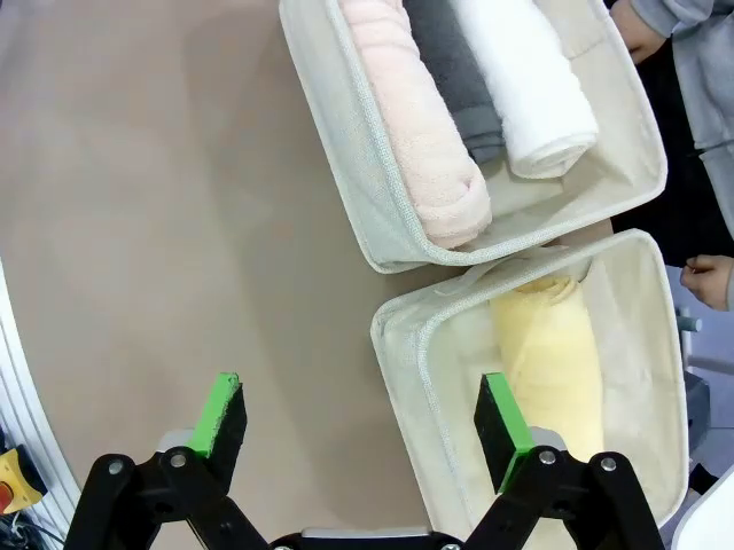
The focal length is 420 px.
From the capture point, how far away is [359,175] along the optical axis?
0.838 feet

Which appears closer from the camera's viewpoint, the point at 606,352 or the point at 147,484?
the point at 147,484

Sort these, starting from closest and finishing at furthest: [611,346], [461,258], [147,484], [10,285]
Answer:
1. [147,484]
2. [461,258]
3. [10,285]
4. [611,346]

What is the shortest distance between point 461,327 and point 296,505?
22.7 centimetres

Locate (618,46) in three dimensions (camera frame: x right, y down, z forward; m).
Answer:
(0.196, -0.185, 0.243)

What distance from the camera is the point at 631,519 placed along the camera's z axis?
0.215 ft

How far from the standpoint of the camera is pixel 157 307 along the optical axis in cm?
30.7

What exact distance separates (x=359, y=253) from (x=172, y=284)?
6.21 inches

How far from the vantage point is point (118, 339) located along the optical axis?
299mm

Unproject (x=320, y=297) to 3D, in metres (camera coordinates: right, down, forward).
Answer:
(-0.039, 0.012, 0.343)

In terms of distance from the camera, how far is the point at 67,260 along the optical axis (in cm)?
28.3

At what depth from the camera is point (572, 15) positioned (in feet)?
0.877

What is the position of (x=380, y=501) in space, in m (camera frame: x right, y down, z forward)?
(0.012, 0.213, 0.367)

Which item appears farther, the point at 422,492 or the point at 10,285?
the point at 422,492

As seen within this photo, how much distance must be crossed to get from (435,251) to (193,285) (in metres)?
0.202

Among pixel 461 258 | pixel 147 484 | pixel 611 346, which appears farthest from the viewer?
pixel 611 346

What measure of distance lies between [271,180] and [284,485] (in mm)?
269

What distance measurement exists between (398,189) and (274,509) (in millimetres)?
308

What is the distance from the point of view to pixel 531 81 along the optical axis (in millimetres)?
243

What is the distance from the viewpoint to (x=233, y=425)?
0.386 ft

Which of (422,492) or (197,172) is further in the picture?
(422,492)

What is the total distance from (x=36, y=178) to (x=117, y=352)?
0.172 m

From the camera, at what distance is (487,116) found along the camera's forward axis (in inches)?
11.39
